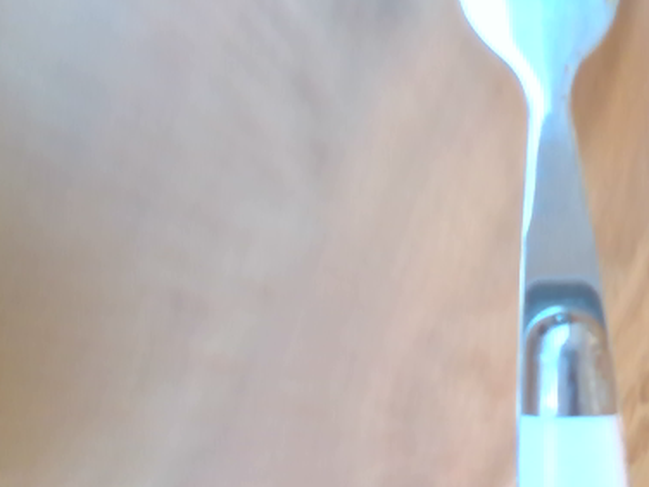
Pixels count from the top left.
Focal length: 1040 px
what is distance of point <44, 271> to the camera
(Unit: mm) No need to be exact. about 173 millimeters
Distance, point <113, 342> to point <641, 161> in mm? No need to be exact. about 89 millimeters
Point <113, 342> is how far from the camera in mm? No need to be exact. about 172 millimeters
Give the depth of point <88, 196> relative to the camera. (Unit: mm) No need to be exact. about 172 millimeters
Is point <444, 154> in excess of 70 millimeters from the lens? yep
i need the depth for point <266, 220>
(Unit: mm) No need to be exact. about 170 millimeters
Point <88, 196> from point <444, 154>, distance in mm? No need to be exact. about 58 millimeters
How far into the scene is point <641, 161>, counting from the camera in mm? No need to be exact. about 164 millimeters
